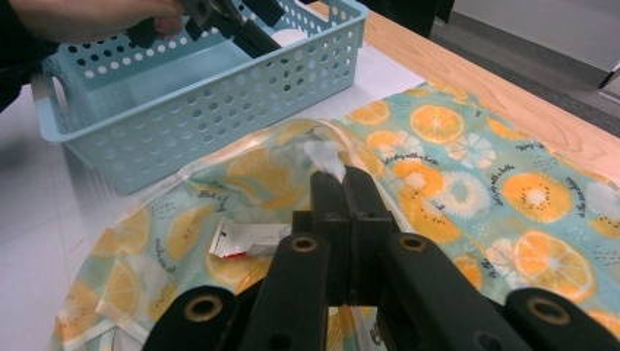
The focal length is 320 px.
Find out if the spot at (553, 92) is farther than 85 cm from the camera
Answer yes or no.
Yes.
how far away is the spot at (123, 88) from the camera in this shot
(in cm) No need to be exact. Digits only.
39
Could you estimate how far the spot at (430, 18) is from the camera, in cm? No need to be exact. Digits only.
127
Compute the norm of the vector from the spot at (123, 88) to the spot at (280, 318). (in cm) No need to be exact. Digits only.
43
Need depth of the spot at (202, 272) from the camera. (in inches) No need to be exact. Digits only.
9
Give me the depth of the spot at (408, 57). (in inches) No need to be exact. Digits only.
17
